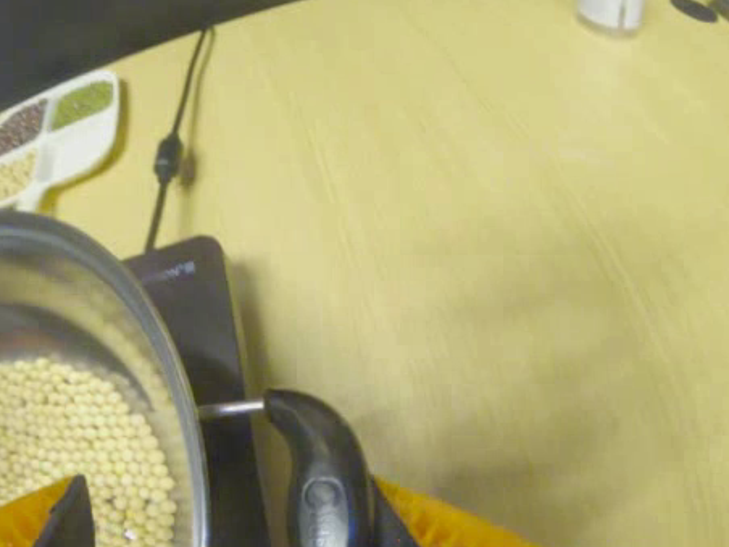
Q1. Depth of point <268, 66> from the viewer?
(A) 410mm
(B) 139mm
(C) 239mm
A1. (A) 410mm

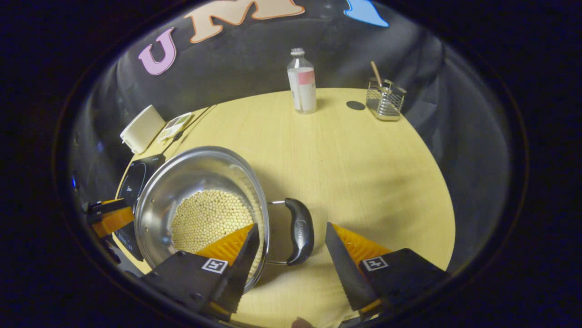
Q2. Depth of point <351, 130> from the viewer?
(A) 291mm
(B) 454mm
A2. (A) 291mm

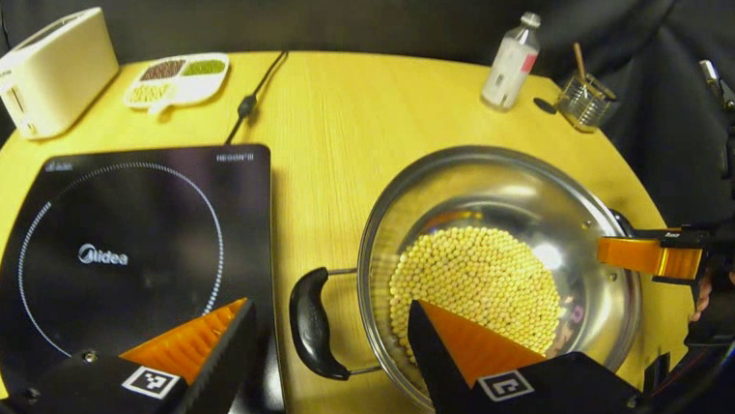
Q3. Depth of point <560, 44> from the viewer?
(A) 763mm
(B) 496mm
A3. (B) 496mm

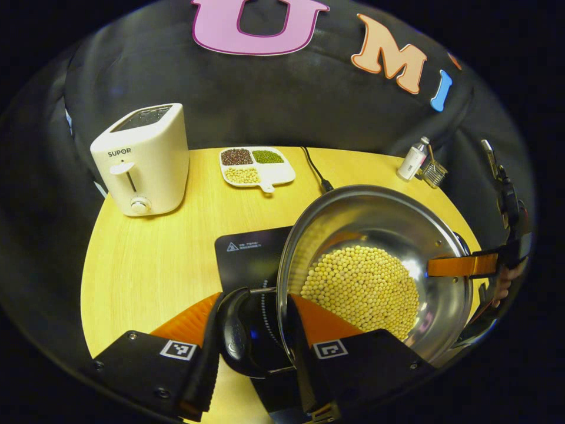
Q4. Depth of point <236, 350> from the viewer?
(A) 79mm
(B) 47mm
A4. (A) 79mm

